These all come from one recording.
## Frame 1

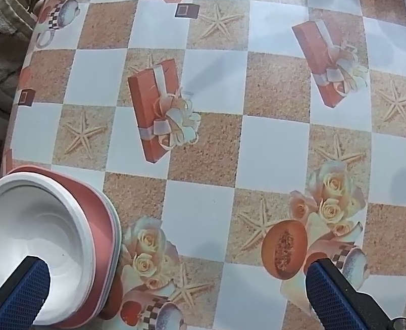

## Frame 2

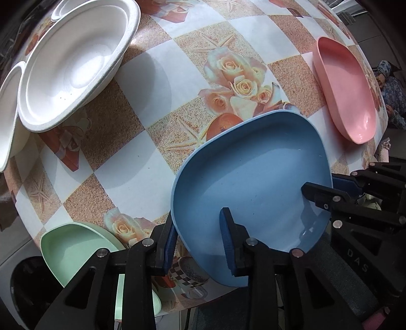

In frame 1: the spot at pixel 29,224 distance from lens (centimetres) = 25.9
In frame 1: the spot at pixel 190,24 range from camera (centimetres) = 30.6
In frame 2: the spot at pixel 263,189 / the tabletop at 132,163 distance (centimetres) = 11.5
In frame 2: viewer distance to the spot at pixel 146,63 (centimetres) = 10.4
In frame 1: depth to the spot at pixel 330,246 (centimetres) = 26.3
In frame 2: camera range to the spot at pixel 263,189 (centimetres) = 13.2
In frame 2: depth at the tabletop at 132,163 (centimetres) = 12.0
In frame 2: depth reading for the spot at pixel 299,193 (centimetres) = 13.6
